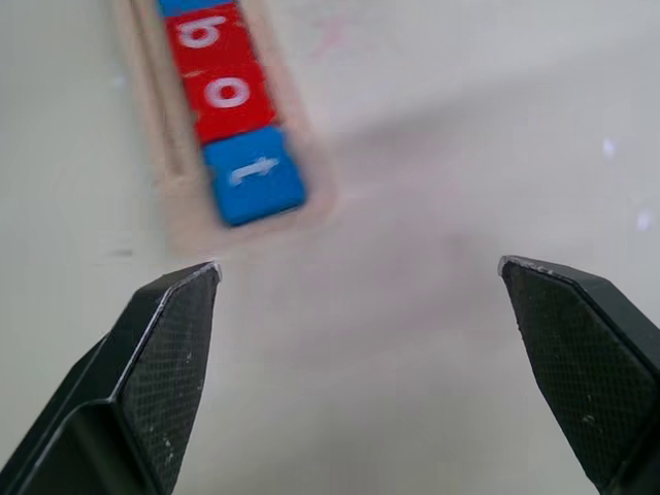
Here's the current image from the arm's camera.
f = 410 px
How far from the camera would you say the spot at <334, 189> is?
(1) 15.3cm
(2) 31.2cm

(1) 15.3cm

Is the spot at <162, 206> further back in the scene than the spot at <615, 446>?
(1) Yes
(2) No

(1) Yes

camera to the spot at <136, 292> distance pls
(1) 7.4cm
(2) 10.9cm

(1) 7.4cm

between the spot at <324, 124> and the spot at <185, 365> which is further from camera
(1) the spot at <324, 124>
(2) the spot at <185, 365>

(1) the spot at <324, 124>

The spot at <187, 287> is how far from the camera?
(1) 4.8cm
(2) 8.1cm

(2) 8.1cm

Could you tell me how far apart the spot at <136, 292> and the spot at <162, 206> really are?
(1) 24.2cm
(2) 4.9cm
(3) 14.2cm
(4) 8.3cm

(4) 8.3cm

